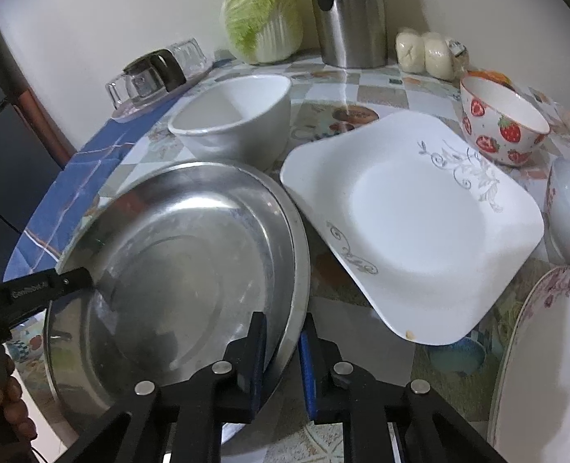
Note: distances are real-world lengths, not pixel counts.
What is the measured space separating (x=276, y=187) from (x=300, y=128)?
13.5 centimetres

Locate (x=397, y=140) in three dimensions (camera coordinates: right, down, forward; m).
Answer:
(0.100, -0.082, 0.199)

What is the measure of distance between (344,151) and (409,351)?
15.3cm

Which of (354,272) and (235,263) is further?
(235,263)

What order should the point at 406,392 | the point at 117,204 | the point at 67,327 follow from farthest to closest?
1. the point at 117,204
2. the point at 67,327
3. the point at 406,392

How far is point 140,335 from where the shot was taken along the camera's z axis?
0.15 meters

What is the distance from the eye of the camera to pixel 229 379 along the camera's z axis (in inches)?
2.77

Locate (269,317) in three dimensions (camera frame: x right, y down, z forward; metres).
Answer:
(-0.009, 0.051, 0.144)

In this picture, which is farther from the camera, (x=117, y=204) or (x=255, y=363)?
(x=117, y=204)

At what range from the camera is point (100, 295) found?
0.18 m

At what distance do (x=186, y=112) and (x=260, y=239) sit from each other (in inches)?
6.29

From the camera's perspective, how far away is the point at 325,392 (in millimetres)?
67

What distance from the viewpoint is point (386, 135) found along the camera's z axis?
20.0cm

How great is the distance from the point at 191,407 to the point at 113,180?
0.34 m

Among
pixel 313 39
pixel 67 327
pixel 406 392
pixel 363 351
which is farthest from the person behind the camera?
pixel 313 39

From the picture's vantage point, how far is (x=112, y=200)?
20.1 centimetres

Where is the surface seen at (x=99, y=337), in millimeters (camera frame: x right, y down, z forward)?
(-156, 85, 156)

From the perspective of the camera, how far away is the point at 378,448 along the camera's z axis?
4.0 centimetres

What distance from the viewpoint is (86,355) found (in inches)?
5.57

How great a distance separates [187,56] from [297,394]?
655mm

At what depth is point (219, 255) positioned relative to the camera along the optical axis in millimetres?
177

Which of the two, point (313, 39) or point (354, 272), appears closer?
point (354, 272)

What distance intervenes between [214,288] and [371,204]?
0.415 ft
